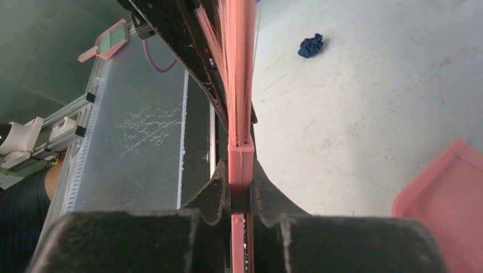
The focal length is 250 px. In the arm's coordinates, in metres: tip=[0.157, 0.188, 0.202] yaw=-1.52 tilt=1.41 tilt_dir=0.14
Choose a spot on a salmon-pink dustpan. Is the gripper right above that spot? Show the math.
Salmon-pink dustpan: at (439, 200)
Where the gripper would land: (319, 216)
Gap right in the picture ≈ 0.123 m
Gap up in the picture ≈ 0.005 m
Picture right, in the arm's axes = (cos(yaw), sin(yaw)) = (cos(-1.52), sin(-1.52)) = (0.051, -0.999)
Picture up, in the arm's axes = (-sin(yaw), cos(yaw)) = (0.999, 0.051)
Move = gap right · picture right + gap up · picture up = 0.123 · (0.051, -0.999) + 0.005 · (0.999, 0.051) = (0.011, -0.123) m
Goal = tip + move = (0.157, 0.188) + (0.011, -0.123) = (0.168, 0.065) m
Distance to move = √(0.011² + (-0.123)²) = 0.123 m
Lined up (within 0.02 m)? 0.123 ≥ 0.02, so no
